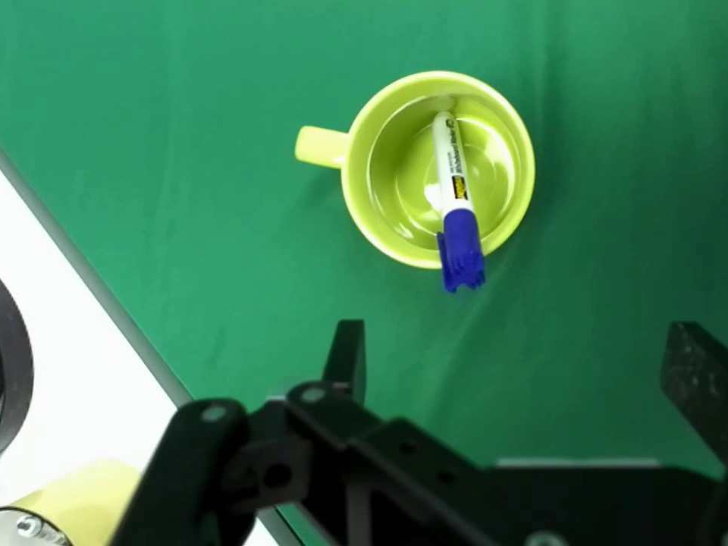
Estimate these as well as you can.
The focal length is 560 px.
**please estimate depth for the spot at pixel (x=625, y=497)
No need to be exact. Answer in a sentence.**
The distance from the camera to the spot at pixel (x=625, y=497) is 85 mm.

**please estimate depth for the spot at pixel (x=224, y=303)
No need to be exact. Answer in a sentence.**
The distance from the camera to the spot at pixel (x=224, y=303) is 386 mm.

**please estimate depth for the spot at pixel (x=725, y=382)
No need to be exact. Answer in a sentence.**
The distance from the camera to the spot at pixel (x=725, y=382) is 121 mm.

